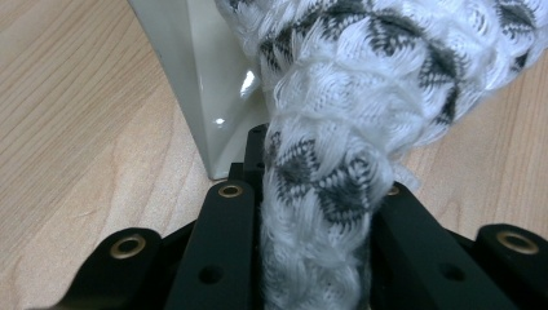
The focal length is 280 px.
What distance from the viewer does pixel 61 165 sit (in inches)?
4.45

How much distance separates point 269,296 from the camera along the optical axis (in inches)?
2.60

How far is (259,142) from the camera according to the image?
9.5 centimetres

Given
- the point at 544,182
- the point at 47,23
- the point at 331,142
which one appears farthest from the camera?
the point at 47,23

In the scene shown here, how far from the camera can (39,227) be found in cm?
10.3

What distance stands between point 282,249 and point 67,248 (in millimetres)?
84

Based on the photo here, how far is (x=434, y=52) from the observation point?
0.196ft

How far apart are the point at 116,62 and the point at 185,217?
8.7 cm

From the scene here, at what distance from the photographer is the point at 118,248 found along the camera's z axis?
0.201ft

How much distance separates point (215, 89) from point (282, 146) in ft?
0.199

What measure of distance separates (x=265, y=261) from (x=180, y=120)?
78mm

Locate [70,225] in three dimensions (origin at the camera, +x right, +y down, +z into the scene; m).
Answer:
(-0.075, 0.026, 0.103)

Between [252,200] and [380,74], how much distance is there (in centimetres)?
4.3

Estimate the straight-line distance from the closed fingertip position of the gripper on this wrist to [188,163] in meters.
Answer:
0.045

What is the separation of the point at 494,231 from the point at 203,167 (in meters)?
0.093

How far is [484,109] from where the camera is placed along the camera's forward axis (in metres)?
0.122

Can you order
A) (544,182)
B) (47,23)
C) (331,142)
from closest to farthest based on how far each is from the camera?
(331,142) → (544,182) → (47,23)

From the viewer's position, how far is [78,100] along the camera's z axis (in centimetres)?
12.6

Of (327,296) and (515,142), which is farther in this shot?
(515,142)

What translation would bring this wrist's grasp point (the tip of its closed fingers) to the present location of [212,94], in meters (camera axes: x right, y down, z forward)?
(-0.035, -0.031, 0.002)

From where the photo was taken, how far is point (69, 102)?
126mm

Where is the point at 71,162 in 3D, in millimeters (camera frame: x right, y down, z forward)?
(-82, 3, 114)

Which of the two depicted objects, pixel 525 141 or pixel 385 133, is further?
pixel 525 141

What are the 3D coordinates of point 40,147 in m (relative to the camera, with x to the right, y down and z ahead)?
(-0.097, -0.003, 0.116)

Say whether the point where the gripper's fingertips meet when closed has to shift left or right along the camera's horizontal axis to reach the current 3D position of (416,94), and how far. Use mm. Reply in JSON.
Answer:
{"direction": "right", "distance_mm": 21}

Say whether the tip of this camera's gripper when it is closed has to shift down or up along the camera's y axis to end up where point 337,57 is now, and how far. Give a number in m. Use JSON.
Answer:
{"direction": "up", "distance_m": 0.028}
